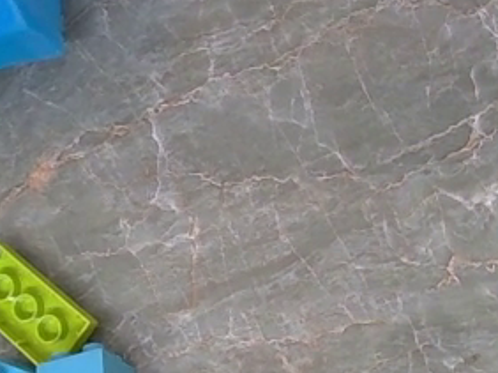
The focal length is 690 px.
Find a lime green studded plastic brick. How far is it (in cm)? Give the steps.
Location: (6, 290)
Edges: (4, 333), (47, 282)
Size in pixels = sqrt((47 - 4)^2 + (333 - 282)^2) = 67 px
Real size: about 3.2 cm
Distance = focal length * real size / size in pixels = 690 * 3.2 / 67 = 33.0 cm
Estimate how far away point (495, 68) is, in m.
0.27
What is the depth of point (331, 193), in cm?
29.0
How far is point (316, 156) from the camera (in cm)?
29.3
